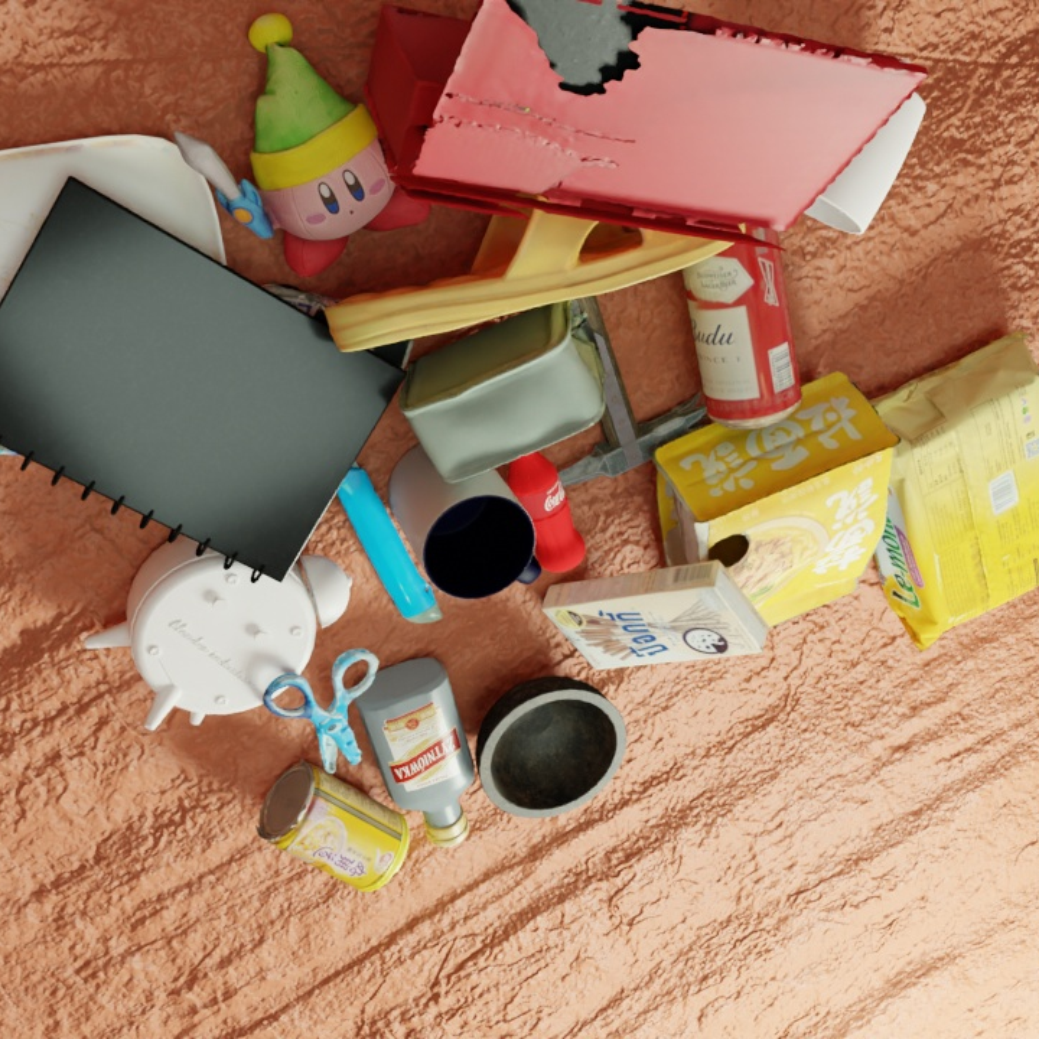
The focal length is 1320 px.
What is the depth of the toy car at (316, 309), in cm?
85.5
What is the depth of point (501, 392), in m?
0.822
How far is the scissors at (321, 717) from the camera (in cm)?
95.5
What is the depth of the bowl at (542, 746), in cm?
104.7
